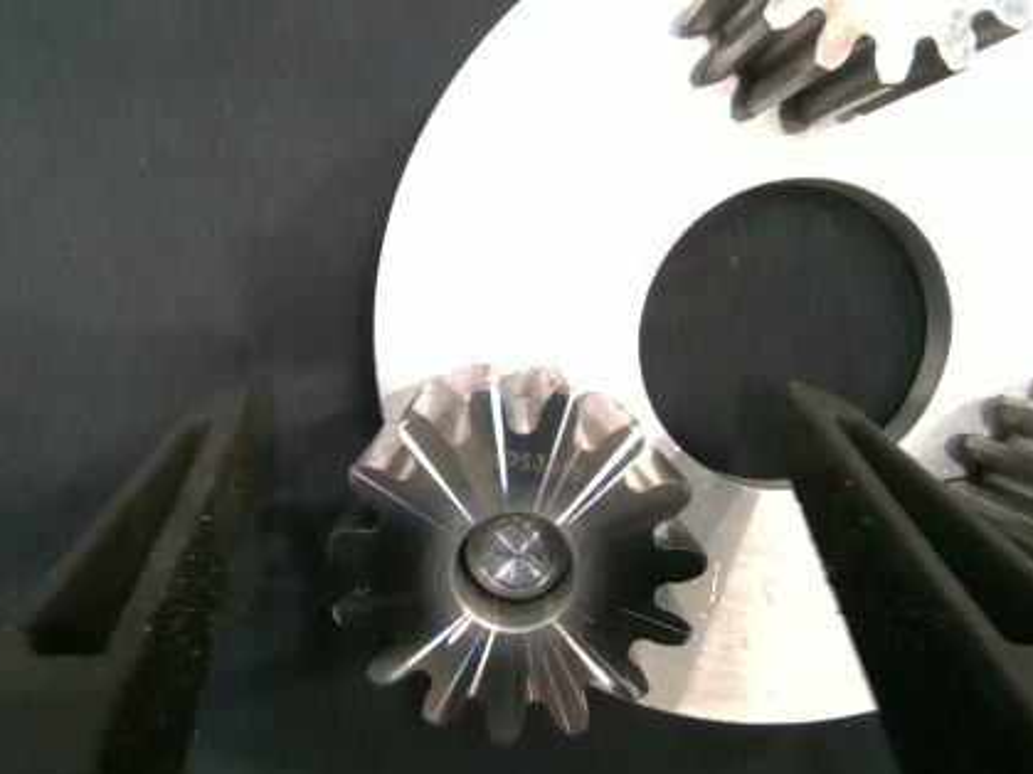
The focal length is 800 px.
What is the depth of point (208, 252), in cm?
13.6
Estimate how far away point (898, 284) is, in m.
0.131
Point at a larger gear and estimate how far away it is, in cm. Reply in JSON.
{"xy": [521, 553], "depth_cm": 10.9}
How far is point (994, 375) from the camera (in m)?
0.128
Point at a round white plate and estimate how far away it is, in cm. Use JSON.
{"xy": [1026, 173], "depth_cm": 12.3}
